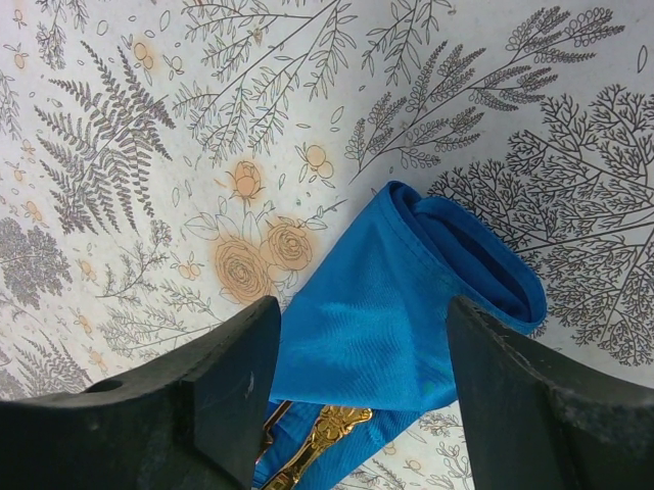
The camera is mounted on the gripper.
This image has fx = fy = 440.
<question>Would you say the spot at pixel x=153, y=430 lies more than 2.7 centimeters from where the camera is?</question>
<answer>yes</answer>
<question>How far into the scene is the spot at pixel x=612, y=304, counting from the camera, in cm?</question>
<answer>15.8 centimeters from the camera.</answer>
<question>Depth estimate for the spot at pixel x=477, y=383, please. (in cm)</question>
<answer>It's 10.4 centimeters away.</answer>
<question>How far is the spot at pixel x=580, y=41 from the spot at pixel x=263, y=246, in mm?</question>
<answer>~169 millimeters</answer>
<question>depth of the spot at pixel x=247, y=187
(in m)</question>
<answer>0.229 meters or so.</answer>
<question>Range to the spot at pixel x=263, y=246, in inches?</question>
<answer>Roughly 9.4 inches from the viewpoint.</answer>
